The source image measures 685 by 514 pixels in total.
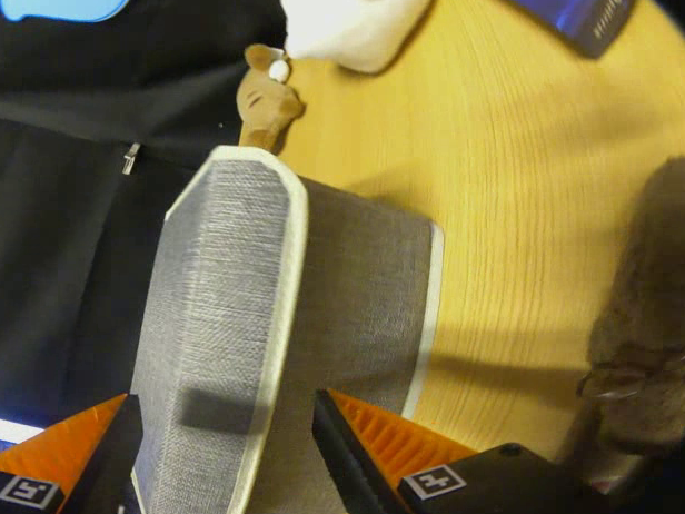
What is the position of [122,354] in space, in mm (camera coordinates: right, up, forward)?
(-633, -347, 908)

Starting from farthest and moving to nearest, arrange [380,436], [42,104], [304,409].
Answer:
[42,104] → [304,409] → [380,436]

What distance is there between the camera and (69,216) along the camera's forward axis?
838mm

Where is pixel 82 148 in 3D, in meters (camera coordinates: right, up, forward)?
(-0.758, 0.390, 0.850)

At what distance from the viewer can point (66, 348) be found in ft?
2.687

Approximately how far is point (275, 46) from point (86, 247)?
818 millimetres

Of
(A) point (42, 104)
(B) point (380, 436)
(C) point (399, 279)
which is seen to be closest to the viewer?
(B) point (380, 436)

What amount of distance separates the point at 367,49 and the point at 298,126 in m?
0.223

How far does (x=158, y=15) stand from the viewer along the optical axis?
0.501 m

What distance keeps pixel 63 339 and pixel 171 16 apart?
3.405ft

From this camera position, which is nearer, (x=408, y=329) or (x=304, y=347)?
(x=304, y=347)

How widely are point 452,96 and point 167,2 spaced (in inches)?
23.09

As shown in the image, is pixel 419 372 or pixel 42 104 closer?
pixel 419 372

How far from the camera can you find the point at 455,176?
11.06 inches

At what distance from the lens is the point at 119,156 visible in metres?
0.907

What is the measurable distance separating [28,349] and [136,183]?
69.4 centimetres

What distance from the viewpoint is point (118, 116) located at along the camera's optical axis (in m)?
0.822

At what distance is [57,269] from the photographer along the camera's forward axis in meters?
0.818

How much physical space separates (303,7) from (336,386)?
0.388 metres

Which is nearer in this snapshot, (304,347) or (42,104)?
(304,347)

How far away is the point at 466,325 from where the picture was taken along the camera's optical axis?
0.244 meters

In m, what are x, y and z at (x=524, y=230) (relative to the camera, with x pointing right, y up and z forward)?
(0.126, 0.019, 0.225)

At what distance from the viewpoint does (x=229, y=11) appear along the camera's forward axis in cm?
52.3
